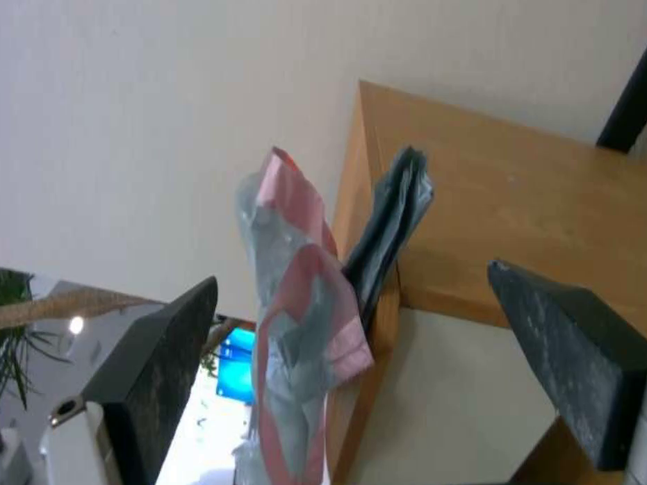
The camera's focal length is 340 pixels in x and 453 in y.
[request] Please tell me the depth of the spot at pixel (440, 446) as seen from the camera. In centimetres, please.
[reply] 28.9
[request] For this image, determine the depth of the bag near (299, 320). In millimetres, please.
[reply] 208
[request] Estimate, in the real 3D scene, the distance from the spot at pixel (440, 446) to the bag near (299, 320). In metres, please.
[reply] 0.171
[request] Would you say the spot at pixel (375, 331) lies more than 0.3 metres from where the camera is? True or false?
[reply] false
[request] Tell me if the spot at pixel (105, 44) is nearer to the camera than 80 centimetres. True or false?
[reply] true
